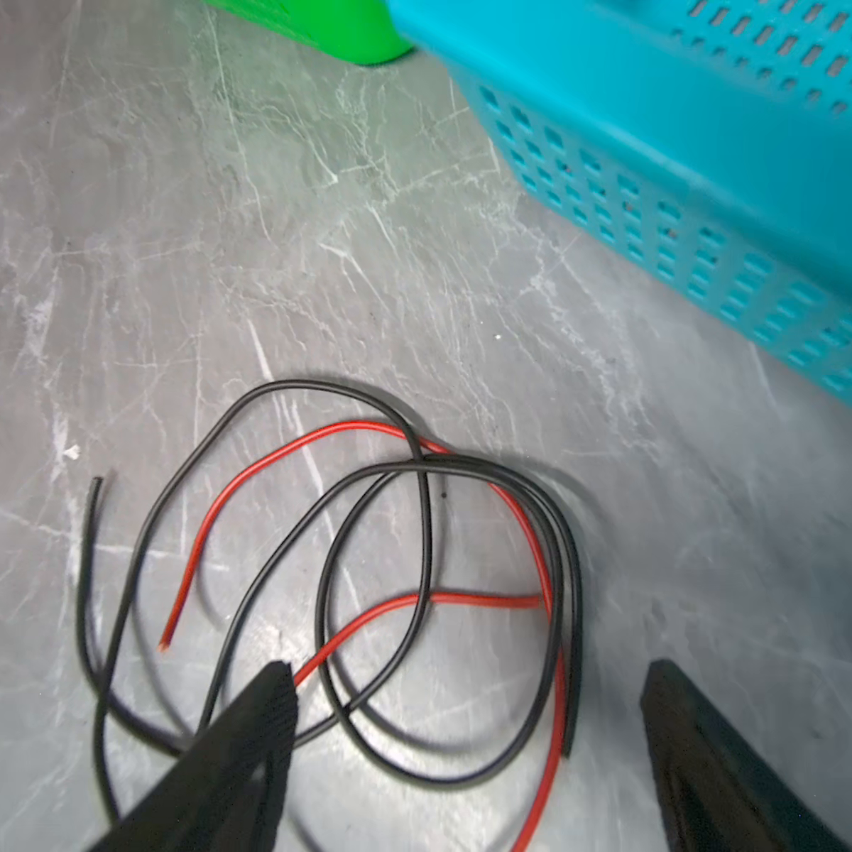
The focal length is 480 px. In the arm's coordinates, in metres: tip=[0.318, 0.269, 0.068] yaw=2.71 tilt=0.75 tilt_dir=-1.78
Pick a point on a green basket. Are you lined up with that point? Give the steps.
Green basket: pixel (348, 28)
Where the gripper would land if lowered vertically: (518, 642)
Offset right in the picture ~ -0.062 m
Offset up in the picture ~ 0.215 m
Picture right, in the arm's axes = (cos(yaw), sin(yaw)) = (cos(2.71), sin(2.71)) = (-0.908, 0.418)
Picture up, in the arm's axes = (-sin(yaw), cos(yaw)) = (-0.418, -0.908)
Move = offset right * picture right + offset up * picture up = -0.062 * (-0.908, 0.418) + 0.215 * (-0.418, -0.908) = (-0.034, -0.221) m
Target = tip + move = (0.318, 0.269) + (-0.034, -0.221) = (0.284, 0.048) m
Length of the move = sqrt((-0.034)**2 + (-0.221)**2) = 0.224 m
Lined up (within 0.02 m)? 0.224 >= 0.02, so no
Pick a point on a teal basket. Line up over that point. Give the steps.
Teal basket: pixel (845, 164)
Where the gripper would land if lowered vertically: (518, 642)
Offset right in the picture ~ 0.053 m
Offset up in the picture ~ 0.063 m
Picture right, in the arm's axes = (cos(yaw), sin(yaw)) = (cos(2.71), sin(2.71)) = (-0.908, 0.418)
Picture up, in the arm's axes = (-sin(yaw), cos(yaw)) = (-0.418, -0.908)
Move = offset right * picture right + offset up * picture up = 0.053 * (-0.908, 0.418) + 0.063 * (-0.418, -0.908) = (-0.074, -0.035) m
Target = tip + move = (0.318, 0.269) + (-0.074, -0.035) = (0.244, 0.234) m
Length of the move = sqrt((-0.074)**2 + (-0.035)**2) = 0.082 m
Lined up already (within 0.02 m)? 0.082 >= 0.02, so no
